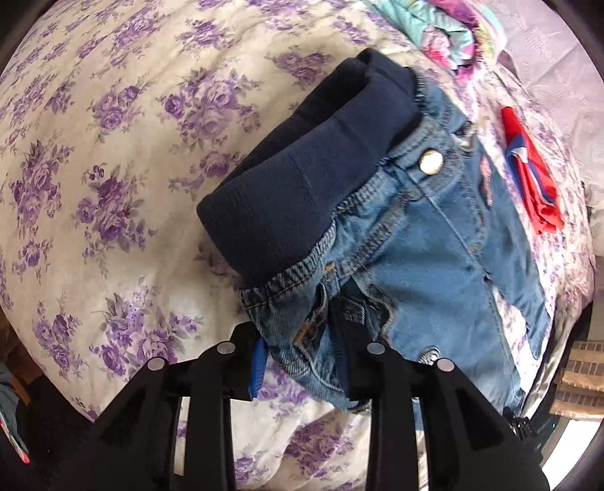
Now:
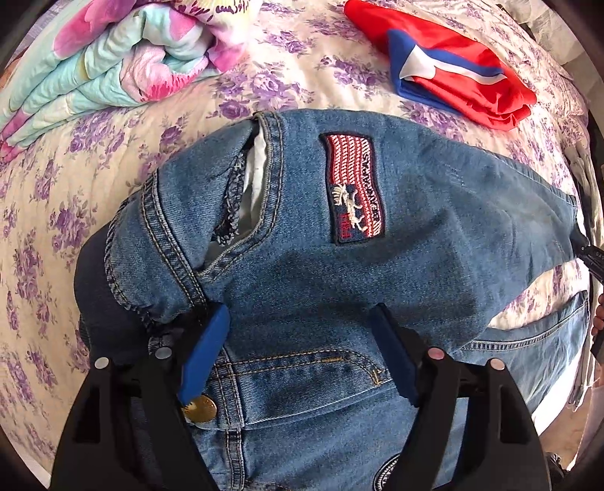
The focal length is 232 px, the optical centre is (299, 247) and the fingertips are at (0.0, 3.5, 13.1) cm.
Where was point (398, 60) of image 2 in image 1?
[515, 143]
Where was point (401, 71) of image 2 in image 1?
[514, 148]
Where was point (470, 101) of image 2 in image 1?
[531, 193]
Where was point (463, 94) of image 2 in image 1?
[530, 185]
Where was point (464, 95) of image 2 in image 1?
[530, 187]
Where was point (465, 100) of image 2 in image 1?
[529, 189]
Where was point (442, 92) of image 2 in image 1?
[523, 175]
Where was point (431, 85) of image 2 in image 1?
[521, 167]
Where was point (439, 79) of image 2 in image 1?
[526, 167]
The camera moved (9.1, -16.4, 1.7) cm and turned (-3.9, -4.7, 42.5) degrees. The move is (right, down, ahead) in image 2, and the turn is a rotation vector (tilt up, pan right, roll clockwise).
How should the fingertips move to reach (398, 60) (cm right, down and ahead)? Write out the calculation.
Same point in image 1: (515, 143)
Lens distortion: too large to triangulate
Depth ≈ 13.9 cm
Right of the camera ≈ 8.6 cm
Down from the camera ≈ -16.4 cm
From the fingertips = (right, down, depth) - fingertips = (8.6, -16.4, 13.9) - (0.0, 3.5, 13.1) = (8.6, -19.9, 0.8) cm
Between the fingers? no
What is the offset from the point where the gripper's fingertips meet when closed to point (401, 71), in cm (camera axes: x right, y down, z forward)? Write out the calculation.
Same point in image 1: (514, 148)
Lens distortion: too large to triangulate
Depth ≈ 13.7 cm
Right of the camera ≈ 8.5 cm
Down from the camera ≈ -14.6 cm
From the fingertips = (right, down, depth) - fingertips = (8.5, -14.6, 13.7) - (0.0, 3.5, 13.1) = (8.5, -18.1, 0.6) cm
Between the fingers? no
